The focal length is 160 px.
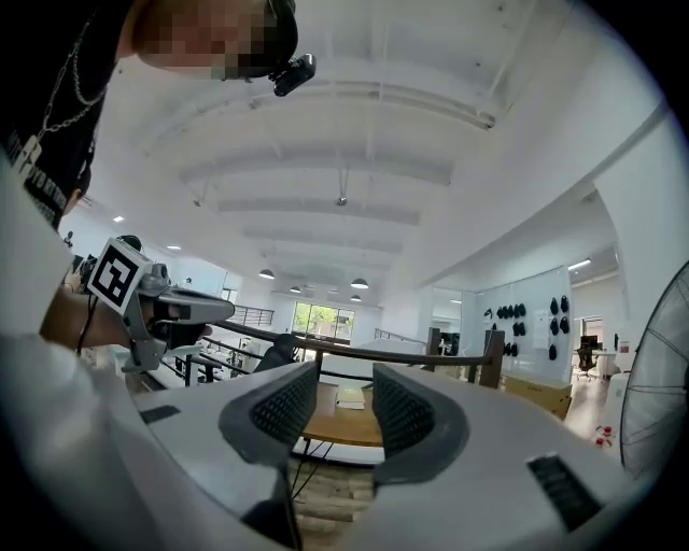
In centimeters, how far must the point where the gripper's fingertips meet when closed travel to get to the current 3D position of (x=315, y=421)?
80.1

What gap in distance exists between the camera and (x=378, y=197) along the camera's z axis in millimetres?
3217

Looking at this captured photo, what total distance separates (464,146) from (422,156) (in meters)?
0.647

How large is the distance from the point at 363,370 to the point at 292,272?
484.7cm

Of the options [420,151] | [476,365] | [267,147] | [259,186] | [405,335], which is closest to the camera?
[476,365]

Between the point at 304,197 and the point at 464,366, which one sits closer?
the point at 464,366

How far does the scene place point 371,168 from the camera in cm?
229.2

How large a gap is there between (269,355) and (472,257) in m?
2.410

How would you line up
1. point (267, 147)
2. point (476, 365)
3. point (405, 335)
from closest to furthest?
point (476, 365)
point (267, 147)
point (405, 335)

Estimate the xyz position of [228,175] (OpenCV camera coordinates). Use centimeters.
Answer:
(-237.0, -215.5, 258.0)

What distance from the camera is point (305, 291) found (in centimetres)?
620.1

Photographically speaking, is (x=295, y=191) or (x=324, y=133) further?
(x=295, y=191)

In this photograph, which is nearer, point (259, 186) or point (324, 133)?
point (324, 133)

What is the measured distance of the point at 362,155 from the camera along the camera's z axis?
2.238 m

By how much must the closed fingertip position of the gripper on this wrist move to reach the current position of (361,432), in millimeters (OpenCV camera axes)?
(80, 620, 464)

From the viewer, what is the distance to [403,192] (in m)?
2.905

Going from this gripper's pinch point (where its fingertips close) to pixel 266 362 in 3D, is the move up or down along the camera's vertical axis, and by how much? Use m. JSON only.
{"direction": "down", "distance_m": 0.566}

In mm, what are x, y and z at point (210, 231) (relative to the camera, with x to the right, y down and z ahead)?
(-4250, -1562, 4201)

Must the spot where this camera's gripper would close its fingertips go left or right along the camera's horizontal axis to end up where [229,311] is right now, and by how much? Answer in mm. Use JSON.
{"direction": "left", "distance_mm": 164}

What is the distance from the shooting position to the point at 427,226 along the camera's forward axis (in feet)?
9.998

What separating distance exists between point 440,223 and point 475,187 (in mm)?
957

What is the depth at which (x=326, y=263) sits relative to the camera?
20.340ft

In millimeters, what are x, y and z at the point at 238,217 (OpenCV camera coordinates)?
(-3241, -1932, 4288)

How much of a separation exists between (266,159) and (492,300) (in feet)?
18.525

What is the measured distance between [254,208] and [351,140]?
9.843 feet

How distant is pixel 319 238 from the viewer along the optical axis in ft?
15.967

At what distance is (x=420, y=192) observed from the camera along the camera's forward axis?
278.2 centimetres
